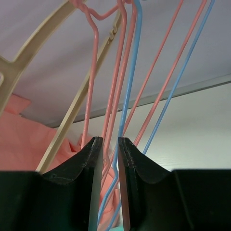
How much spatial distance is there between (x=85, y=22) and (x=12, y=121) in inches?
14.53

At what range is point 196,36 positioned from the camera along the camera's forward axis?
42.0cm

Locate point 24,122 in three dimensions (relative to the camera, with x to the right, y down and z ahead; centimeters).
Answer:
(-29.1, 2.2, 59.6)

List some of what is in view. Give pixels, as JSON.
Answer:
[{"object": "thin light-blue hanger", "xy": [132, 67]}]

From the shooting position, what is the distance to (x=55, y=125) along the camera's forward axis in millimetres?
761

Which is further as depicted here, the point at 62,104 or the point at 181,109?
the point at 62,104

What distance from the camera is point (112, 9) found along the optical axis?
33.8cm

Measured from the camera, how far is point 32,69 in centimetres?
50.2

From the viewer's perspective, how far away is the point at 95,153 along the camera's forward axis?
0.339 ft

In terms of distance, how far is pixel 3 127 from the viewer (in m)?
0.524

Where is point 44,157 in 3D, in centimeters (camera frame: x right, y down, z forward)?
(-9.8, 5.8, 25.8)

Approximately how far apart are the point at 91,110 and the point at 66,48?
305 mm

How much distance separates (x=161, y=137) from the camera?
54.3cm

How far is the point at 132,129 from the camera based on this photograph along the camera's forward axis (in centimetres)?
59.7

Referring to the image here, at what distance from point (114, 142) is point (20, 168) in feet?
0.939

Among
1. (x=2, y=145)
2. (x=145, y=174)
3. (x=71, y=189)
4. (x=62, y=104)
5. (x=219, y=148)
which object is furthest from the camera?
(x=62, y=104)

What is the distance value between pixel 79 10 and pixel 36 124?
41.8 cm

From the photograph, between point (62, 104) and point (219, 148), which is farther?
point (62, 104)
